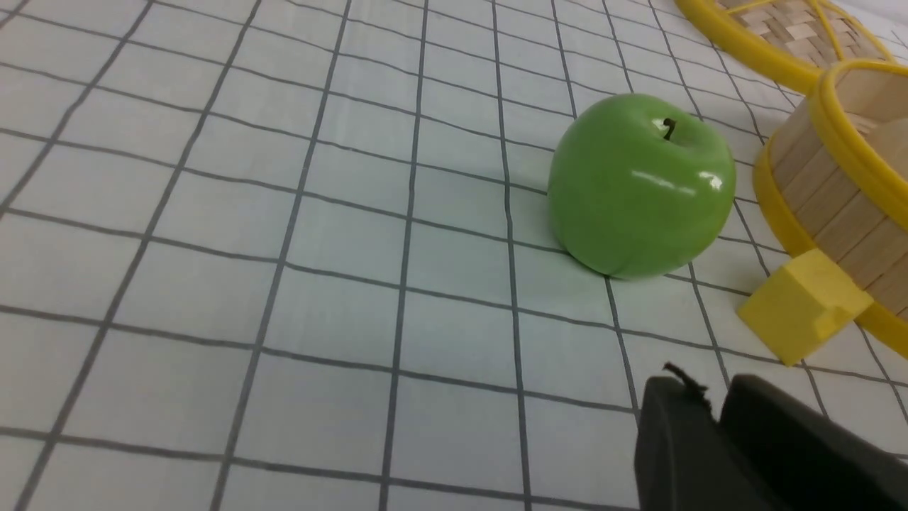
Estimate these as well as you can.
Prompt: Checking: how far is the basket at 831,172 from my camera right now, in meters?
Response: Roughly 0.335 meters.

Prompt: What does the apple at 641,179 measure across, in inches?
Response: The apple at 641,179: about 3.0 inches.

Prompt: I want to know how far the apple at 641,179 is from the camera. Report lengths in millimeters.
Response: 253 millimeters or so.

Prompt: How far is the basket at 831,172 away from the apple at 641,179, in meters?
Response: Best guess: 0.147 meters.

